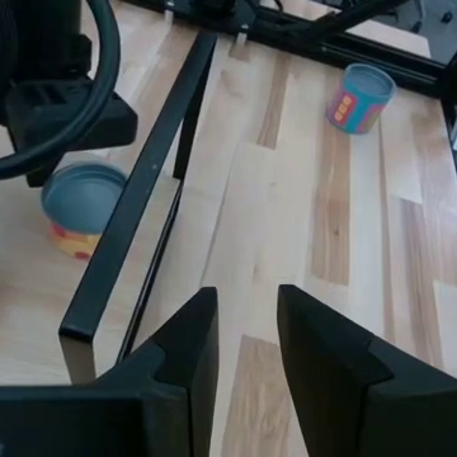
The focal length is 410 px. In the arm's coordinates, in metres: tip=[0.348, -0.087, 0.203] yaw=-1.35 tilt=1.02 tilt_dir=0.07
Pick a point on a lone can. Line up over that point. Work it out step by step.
Lone can: pixel (361, 97)
Going straight down, the gripper lands at: (154, 450)
Offset right in the image ≈ 0.201 m
Offset up in the image ≈ 0.362 m
Image right, in the arm's axes = (cos(yaw), sin(yaw)) = (cos(-1.35), sin(-1.35)) = (0.219, -0.976)
Image up, in the arm's axes = (-sin(yaw), cos(yaw)) = (0.976, 0.219)
Move = offset right * image right + offset up * image up = 0.201 * (0.219, -0.976) + 0.362 * (0.976, 0.219) = (0.397, -0.117) m
Goal = tip + move = (0.348, -0.087) + (0.397, -0.117) = (0.745, -0.204) m
Distance to move = sqrt(0.397^2 + (-0.117)^2) = 0.414 m
Lined up before the move (within 0.02 m)? 0.414 >= 0.02, so no
